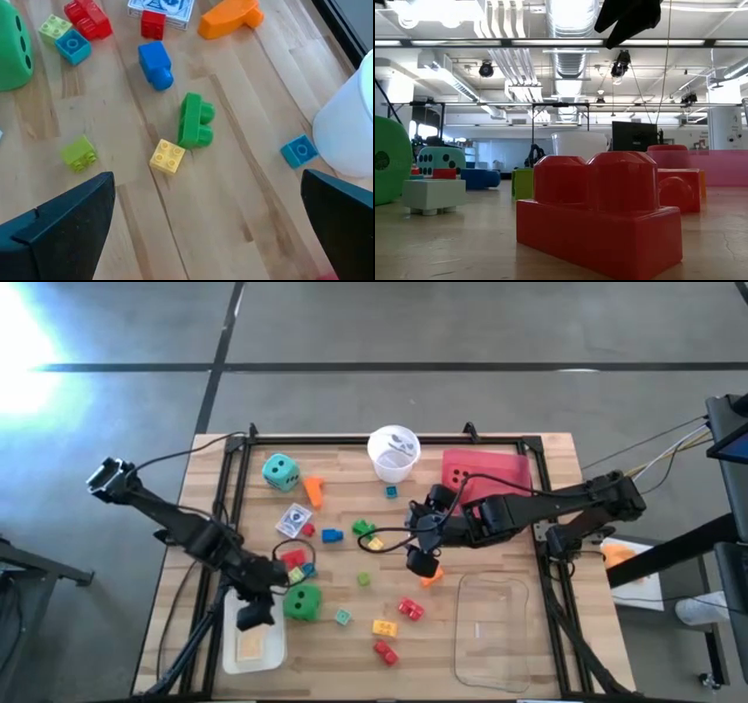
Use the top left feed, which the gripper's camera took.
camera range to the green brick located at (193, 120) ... 33.4 cm
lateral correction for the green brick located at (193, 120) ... 0.7 cm to the left
